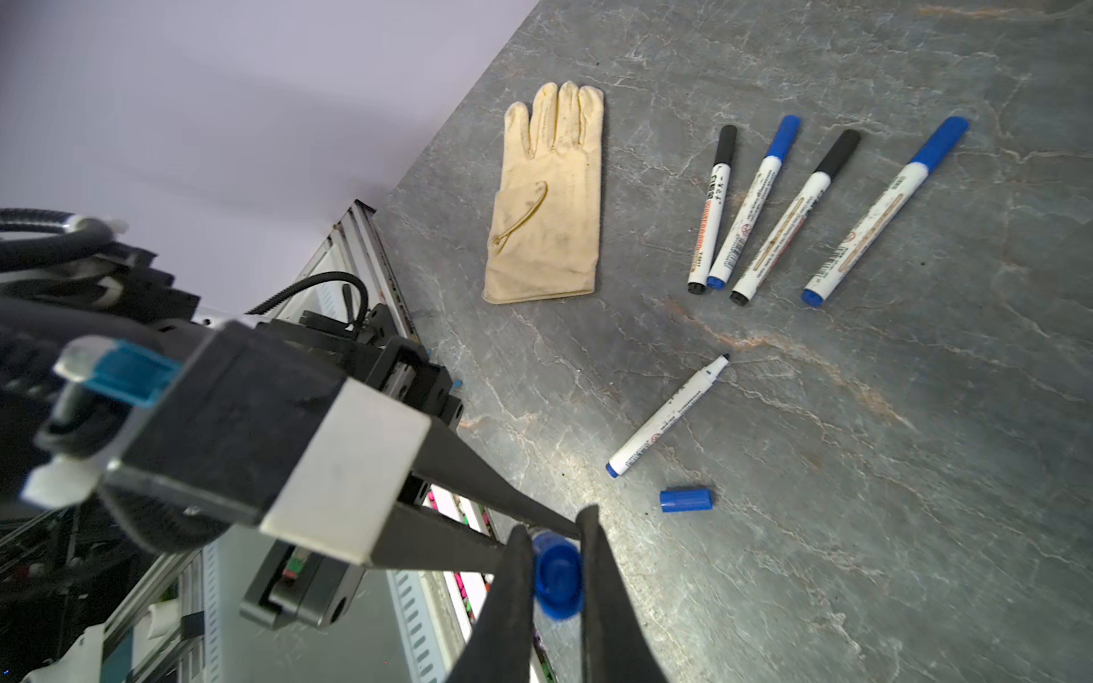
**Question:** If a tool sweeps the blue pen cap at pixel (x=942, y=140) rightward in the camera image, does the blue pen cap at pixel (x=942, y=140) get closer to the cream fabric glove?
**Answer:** no

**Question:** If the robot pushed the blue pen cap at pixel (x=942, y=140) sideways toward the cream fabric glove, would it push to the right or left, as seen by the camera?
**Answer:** left

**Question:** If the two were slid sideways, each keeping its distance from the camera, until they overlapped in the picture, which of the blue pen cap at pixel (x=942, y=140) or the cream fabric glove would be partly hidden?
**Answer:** the cream fabric glove

